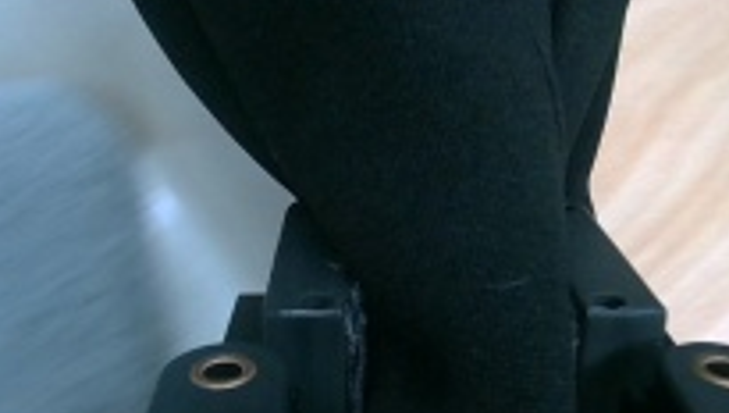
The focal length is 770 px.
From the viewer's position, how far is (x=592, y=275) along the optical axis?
3.48 inches

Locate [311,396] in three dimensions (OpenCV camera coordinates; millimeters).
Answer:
(-6, 21, 83)

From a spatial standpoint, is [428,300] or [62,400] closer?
[428,300]

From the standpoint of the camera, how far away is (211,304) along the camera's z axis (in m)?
0.259

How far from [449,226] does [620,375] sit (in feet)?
0.082

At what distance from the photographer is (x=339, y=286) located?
8.9 cm

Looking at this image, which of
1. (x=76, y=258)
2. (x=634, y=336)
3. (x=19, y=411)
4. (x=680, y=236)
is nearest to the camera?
(x=634, y=336)

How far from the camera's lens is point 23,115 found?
26.5cm

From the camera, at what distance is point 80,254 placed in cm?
25.5

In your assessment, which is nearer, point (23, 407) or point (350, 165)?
point (350, 165)

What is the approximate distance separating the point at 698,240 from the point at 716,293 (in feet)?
0.077

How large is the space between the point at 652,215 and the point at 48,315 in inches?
9.22

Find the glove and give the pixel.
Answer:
(432, 108)

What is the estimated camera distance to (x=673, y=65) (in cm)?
35.5

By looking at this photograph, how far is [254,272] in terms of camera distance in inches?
10.44

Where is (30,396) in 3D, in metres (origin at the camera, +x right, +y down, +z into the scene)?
(-0.103, 0.059, 0.234)

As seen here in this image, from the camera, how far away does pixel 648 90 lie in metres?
0.346

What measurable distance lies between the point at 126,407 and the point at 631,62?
0.847 feet
